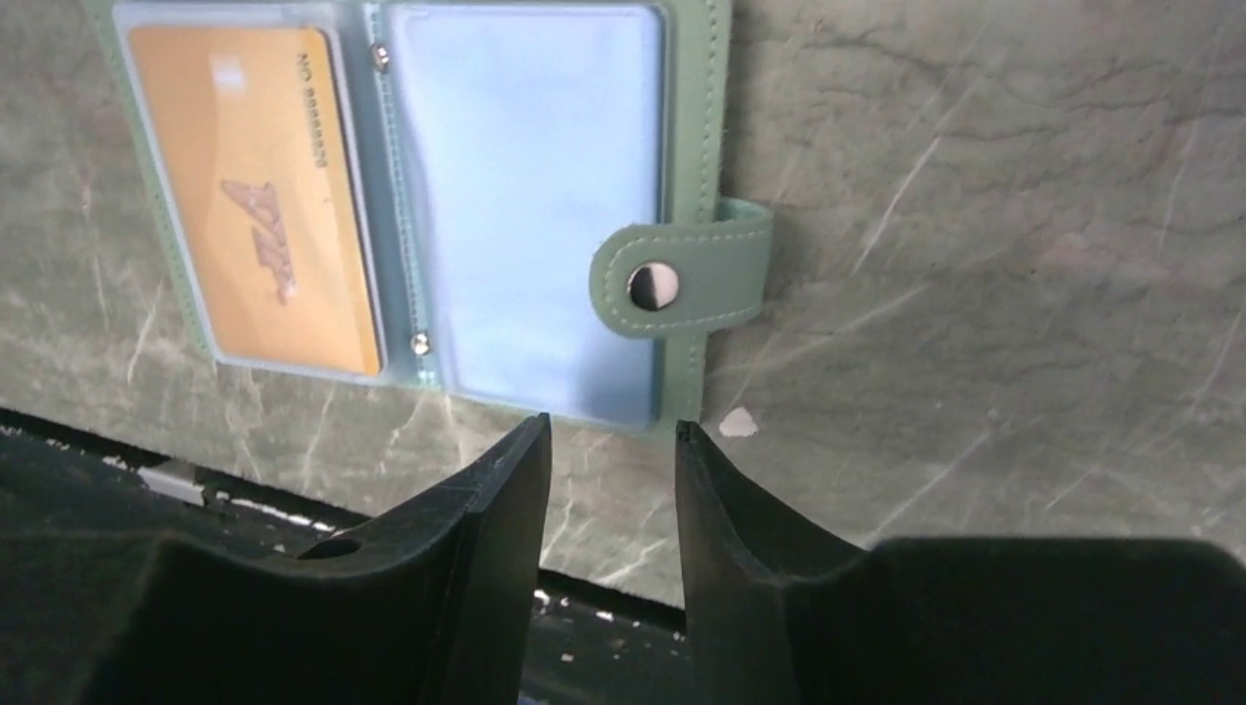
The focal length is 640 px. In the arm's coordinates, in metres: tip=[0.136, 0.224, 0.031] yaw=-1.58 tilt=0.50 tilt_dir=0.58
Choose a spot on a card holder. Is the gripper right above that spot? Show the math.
Card holder: at (429, 165)
Spot straight below the gripper: (622, 408)
Gap right in the image ~ -0.046 m
Gap up in the image ~ 0.057 m
Image right, in the arm's axes = (cos(yaw), sin(yaw)) = (cos(-1.58), sin(-1.58)) = (-0.009, -1.000)
Image up, in the arm's axes = (-sin(yaw), cos(yaw)) = (1.000, -0.009)
Move = gap right * image right + gap up * image up = -0.046 * (-0.009, -1.000) + 0.057 * (1.000, -0.009) = (0.057, 0.045) m
Target = tip + move = (0.136, 0.224) + (0.057, 0.045) = (0.193, 0.269) m
Distance to move = sqrt(0.057**2 + 0.045**2) = 0.073 m
Lined up (within 0.02 m)? 0.073 >= 0.02, so no
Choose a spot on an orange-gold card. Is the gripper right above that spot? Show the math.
Orange-gold card: at (240, 96)
Spot straight below the gripper: (622, 408)
Gap right in the image ~ -0.094 m
Gap up in the image ~ 0.071 m
Image right, in the arm's axes = (cos(yaw), sin(yaw)) = (cos(-1.58), sin(-1.58)) = (-0.009, -1.000)
Image up, in the arm's axes = (-sin(yaw), cos(yaw)) = (1.000, -0.009)
Move = gap right * image right + gap up * image up = -0.094 * (-0.009, -1.000) + 0.071 * (1.000, -0.009) = (0.072, 0.093) m
Target = tip + move = (0.136, 0.224) + (0.072, 0.093) = (0.208, 0.317) m
Distance to move = sqrt(0.072**2 + 0.093**2) = 0.118 m
Lined up (within 0.02 m)? 0.118 >= 0.02, so no
